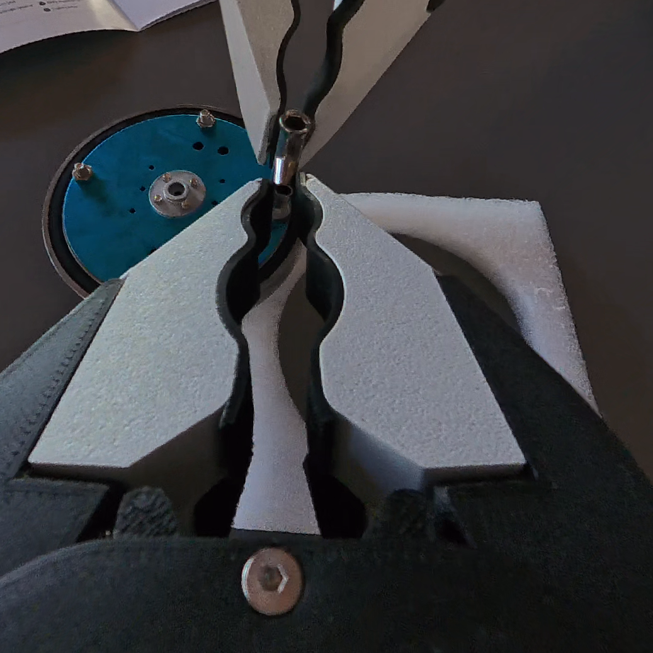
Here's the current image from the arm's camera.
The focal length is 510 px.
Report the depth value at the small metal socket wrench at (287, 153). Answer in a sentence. The depth of the small metal socket wrench at (287, 153) is 5.5 in.
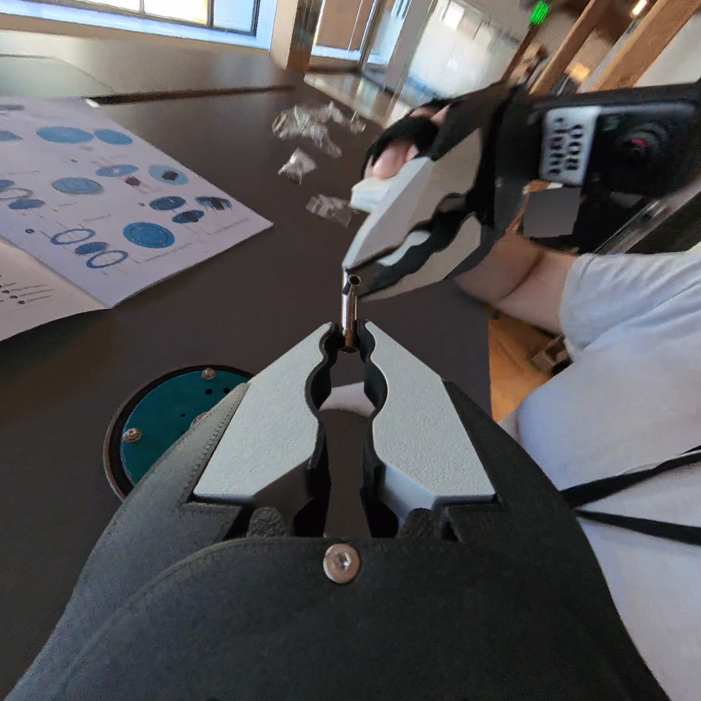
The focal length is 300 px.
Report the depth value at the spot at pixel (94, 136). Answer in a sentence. The depth of the spot at pixel (94, 136) is 13.3 in.
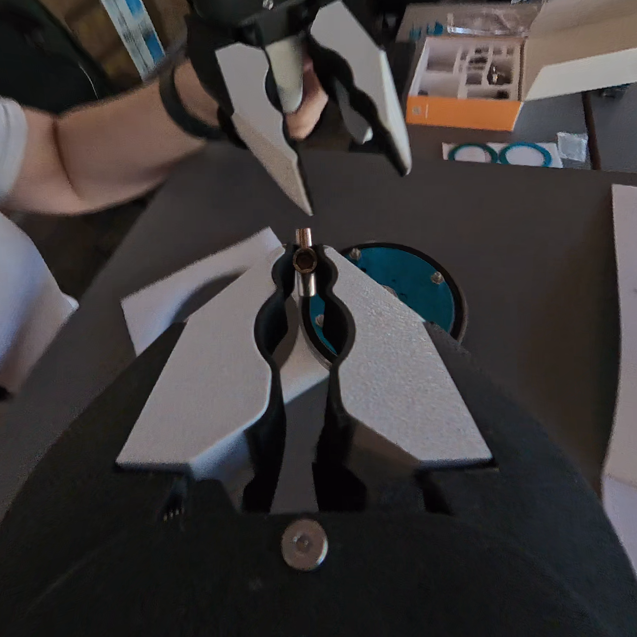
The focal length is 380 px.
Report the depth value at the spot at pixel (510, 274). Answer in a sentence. The depth of the spot at pixel (510, 274) is 9.6 in.
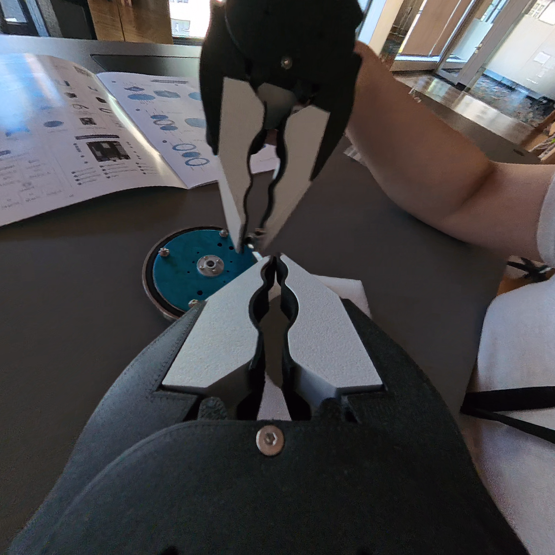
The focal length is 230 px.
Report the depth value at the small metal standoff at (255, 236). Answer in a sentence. The depth of the small metal standoff at (255, 236) is 6.4 in.
